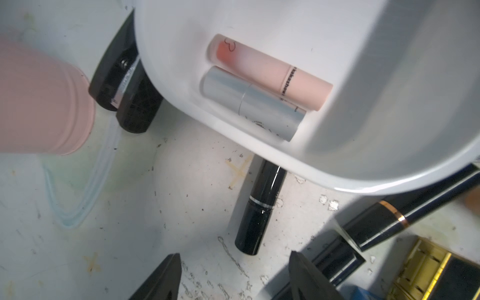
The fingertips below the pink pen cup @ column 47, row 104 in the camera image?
Yes.
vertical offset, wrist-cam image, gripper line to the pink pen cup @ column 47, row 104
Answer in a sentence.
It's 0.066 m up.
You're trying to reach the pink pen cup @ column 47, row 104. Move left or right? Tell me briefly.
Should be left.
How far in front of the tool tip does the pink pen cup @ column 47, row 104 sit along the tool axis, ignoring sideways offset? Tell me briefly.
Roughly 0.075 m ahead of the tips.
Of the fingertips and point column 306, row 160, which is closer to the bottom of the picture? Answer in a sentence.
The fingertips are closer to the bottom edge than point column 306, row 160.
